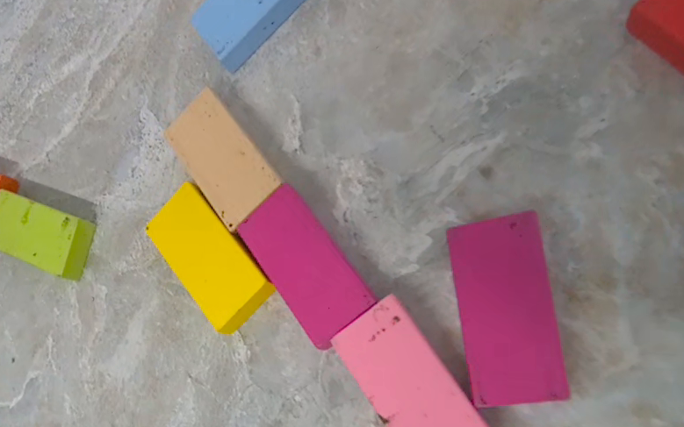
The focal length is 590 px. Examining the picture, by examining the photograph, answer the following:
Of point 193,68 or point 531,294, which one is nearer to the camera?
point 531,294

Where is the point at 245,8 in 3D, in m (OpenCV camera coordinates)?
(-0.046, -0.085, 0.279)

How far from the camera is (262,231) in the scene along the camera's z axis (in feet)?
0.827

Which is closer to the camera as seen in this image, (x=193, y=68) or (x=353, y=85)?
(x=353, y=85)

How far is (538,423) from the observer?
8.82 inches

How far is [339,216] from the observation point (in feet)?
0.855

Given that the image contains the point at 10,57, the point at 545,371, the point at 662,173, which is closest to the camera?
the point at 545,371

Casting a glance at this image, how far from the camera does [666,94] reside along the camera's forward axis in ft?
0.800

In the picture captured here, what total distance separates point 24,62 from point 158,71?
0.096m

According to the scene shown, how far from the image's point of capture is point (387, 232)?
25.4 cm

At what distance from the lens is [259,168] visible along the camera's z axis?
10.22 inches

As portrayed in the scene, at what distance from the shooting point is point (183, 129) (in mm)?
275

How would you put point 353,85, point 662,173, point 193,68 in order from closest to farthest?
point 662,173 → point 353,85 → point 193,68

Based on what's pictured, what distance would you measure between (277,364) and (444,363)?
0.223 ft

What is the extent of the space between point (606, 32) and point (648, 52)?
0.015m

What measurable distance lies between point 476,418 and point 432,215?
0.251 feet

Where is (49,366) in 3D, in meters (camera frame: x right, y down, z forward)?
(-0.153, 0.074, 0.279)

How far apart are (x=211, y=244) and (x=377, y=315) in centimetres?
7.8

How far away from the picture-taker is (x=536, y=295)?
0.221 m

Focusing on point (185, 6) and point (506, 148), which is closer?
point (506, 148)

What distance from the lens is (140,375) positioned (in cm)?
26.5

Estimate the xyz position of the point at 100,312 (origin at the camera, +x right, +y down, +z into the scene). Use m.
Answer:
(-0.122, 0.046, 0.278)

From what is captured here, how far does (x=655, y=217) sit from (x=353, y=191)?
0.340ft
